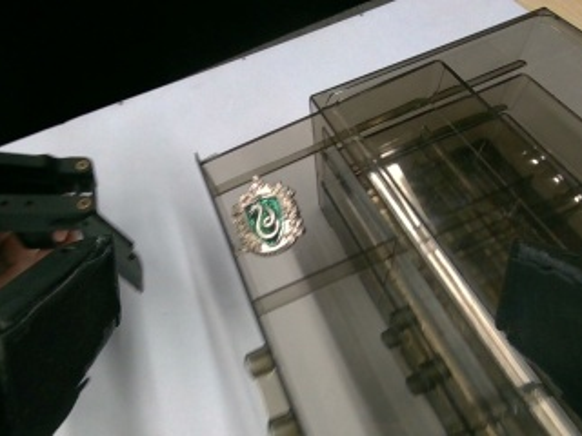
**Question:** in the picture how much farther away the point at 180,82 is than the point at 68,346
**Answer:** 31.0 cm

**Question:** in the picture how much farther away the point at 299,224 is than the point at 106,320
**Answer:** 10.9 cm

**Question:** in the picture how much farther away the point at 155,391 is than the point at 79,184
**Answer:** 4.1 cm

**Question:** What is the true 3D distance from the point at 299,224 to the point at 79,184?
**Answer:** 11.3 cm

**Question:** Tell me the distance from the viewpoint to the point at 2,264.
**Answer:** 21.8 cm

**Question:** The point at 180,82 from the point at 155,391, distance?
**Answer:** 27.8 cm

